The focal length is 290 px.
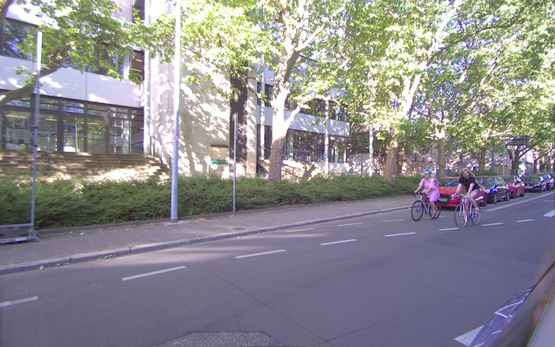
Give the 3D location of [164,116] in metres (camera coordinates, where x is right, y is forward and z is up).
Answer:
(-6.32, 16.55, 3.00)

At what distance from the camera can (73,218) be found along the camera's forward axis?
6.77m

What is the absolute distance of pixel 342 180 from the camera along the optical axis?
15469 millimetres

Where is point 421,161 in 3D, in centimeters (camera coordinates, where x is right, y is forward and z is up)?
(2763, 5350, 157)

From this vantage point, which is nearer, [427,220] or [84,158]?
[427,220]

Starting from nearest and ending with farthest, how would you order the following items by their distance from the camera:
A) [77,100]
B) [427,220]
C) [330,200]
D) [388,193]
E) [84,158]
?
1. [427,220]
2. [330,200]
3. [84,158]
4. [388,193]
5. [77,100]

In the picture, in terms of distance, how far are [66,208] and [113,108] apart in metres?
18.3

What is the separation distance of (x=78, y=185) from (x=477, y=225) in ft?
37.3

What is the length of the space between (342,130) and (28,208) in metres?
31.3

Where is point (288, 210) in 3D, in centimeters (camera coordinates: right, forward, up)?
(52, 1039, -140)

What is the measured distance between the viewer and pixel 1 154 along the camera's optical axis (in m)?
12.1

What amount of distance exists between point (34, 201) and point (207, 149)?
11854 mm

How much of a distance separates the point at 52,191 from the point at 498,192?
62.9 feet

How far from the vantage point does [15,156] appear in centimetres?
1208

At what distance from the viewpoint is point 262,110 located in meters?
21.5

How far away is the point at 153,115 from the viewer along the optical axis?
56.3 ft

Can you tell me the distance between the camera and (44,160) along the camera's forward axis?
12413 mm

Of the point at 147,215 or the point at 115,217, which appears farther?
the point at 147,215

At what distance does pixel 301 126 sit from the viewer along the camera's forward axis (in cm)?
2944

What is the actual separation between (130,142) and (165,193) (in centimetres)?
1354

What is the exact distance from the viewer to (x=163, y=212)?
318 inches

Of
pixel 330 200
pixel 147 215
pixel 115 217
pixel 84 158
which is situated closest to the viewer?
pixel 115 217

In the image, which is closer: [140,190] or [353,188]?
[140,190]
